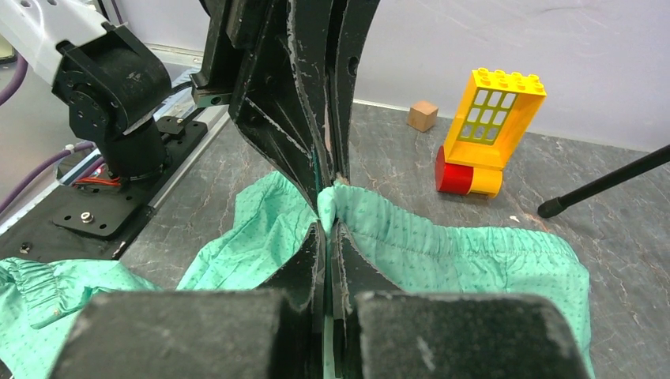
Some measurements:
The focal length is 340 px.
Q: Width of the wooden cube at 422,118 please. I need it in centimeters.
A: around 3.9cm
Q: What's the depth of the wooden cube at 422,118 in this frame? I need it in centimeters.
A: around 47.7cm
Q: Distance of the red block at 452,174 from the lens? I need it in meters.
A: around 0.380m
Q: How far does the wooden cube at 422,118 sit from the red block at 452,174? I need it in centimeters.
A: around 12.8cm
